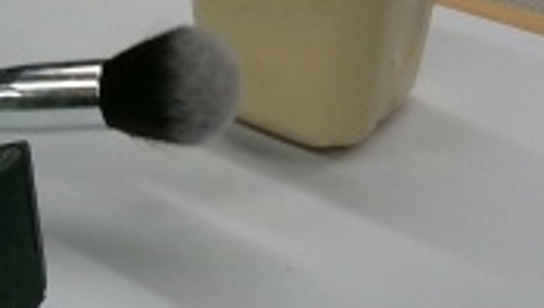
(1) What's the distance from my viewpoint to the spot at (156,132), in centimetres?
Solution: 18.4cm
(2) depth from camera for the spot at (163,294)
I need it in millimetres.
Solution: 202mm
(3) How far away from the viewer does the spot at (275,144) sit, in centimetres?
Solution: 27.3cm
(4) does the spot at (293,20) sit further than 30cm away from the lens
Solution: nope
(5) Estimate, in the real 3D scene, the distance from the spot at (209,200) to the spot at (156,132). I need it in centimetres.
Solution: 6.1cm
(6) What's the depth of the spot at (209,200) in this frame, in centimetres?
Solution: 24.0cm
